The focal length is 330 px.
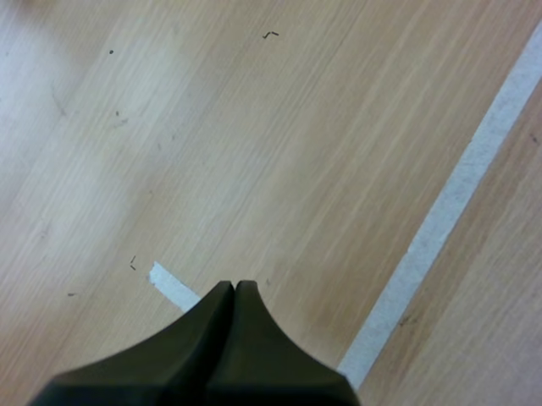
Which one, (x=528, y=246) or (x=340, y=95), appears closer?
(x=528, y=246)

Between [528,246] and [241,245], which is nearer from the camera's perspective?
[528,246]

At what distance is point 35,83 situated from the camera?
0.812 feet

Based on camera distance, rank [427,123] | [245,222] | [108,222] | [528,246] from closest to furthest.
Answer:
[528,246], [427,123], [245,222], [108,222]

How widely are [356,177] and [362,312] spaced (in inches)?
2.52

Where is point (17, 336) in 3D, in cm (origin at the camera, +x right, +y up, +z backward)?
(-16.9, -8.6, -21.3)

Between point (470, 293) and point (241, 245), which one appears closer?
point (470, 293)

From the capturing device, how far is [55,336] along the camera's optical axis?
0.668 feet

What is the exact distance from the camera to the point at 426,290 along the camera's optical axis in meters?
0.144

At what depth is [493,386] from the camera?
13.1 centimetres

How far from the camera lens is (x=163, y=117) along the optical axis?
20.4cm

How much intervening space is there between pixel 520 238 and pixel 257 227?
0.118 meters

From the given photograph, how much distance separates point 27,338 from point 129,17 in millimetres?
227

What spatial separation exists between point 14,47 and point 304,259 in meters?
0.289

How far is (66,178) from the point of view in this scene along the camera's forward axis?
0.729 ft

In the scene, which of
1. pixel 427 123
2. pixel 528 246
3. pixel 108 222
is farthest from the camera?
pixel 108 222

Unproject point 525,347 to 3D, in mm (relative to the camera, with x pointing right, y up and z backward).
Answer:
(100, -56, -129)

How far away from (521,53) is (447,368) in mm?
143

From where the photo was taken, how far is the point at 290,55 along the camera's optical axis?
0.599 ft

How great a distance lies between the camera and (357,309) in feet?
0.496

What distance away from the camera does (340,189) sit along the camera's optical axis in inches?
6.40

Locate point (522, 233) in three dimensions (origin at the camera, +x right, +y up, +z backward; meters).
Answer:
(0.104, -0.011, -0.136)

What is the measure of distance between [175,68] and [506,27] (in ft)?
0.588
